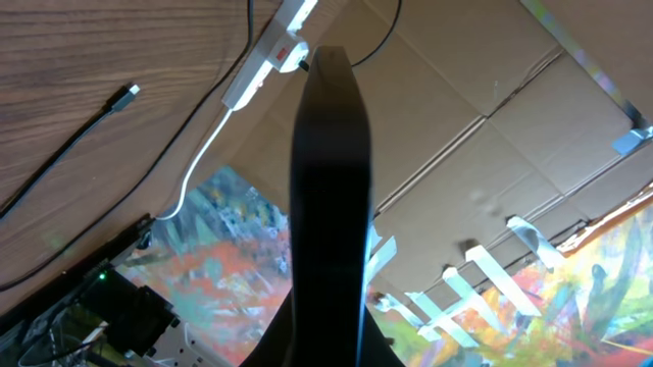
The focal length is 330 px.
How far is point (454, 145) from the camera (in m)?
0.869
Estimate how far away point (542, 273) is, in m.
0.970
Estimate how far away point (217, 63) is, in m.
0.396
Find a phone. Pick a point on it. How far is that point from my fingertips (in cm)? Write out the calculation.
Where the fingertips would meet: at (324, 301), depth: about 9.5 cm
Phone: at (329, 184), depth: about 4.8 cm
Ahead = object depth - fingertip depth = 4.8 - 9.5 = -4.7 cm
Right of the fingertips: about 0.1 cm
Down from the fingertips: about -3.4 cm
Straight-line distance = sqrt(ahead^2 + right^2 + down^2) = sqrt((-4.7)^2 + 0.1^2 + (-3.4)^2) = 5.8 cm
